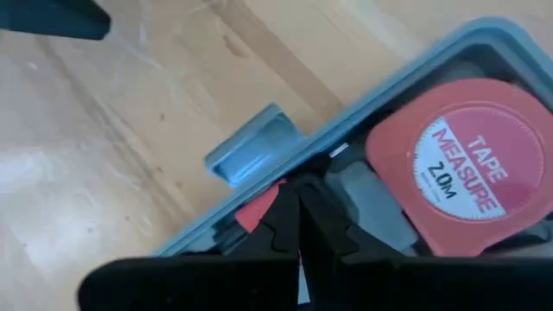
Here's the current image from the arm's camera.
Are the camera and the point at [162, 156] more than 90 millimetres apart? Return a boolean.
true
Work out how far the red tape measure near [471, 168] is from the camera's viewpoint. [mm] Answer in a sentence.
The distance between the lens and the red tape measure near [471, 168] is 98 millimetres.
Determine the distance from the red tape measure near [471, 168] to the point at [162, 156]. [mm] Answer in a sentence.
In the real scene, the red tape measure near [471, 168] and the point at [162, 156] are separated by 156 millimetres, point to point.
Order the point at [282, 84] and the point at [151, 45] by distance to the camera: which is closest? Answer in a sentence.
Between the point at [151, 45] and the point at [282, 84], the nearer to the camera turns out to be the point at [282, 84].
Straight-line distance, the point at [282, 84] to the point at [42, 185]? [mm] Answer in a sentence.
The distance of the point at [282, 84] from the point at [42, 185] is about 188 millimetres.
